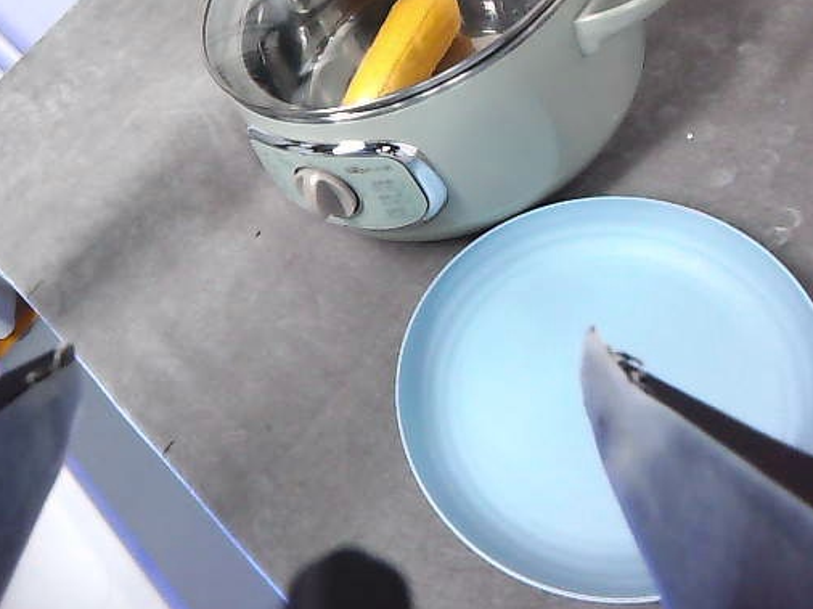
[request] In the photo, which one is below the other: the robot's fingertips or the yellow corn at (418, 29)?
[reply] the robot's fingertips
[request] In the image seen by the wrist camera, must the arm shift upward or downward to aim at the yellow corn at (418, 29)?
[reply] up
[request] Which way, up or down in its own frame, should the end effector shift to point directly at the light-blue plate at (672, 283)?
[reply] down
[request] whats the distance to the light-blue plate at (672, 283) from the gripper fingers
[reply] 29.5 centimetres
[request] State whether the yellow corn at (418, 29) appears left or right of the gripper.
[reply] right
